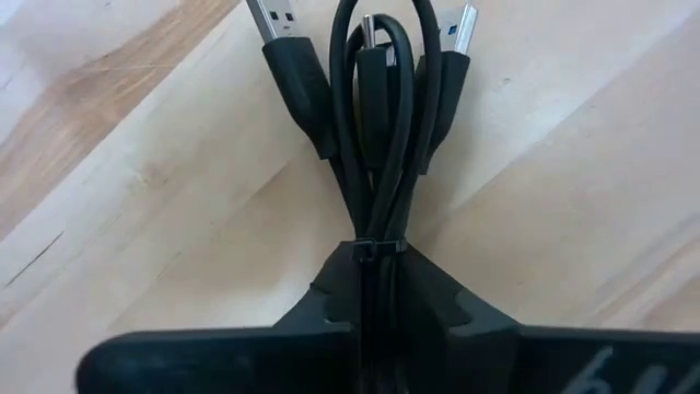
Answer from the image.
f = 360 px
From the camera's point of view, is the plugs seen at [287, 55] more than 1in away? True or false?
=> true
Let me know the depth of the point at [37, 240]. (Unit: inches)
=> around 4.8in
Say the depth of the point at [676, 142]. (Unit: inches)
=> around 4.0in
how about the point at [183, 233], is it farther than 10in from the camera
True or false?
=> false
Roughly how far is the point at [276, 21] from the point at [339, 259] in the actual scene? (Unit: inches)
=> around 2.6in
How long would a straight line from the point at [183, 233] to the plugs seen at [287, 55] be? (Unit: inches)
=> around 2.7in
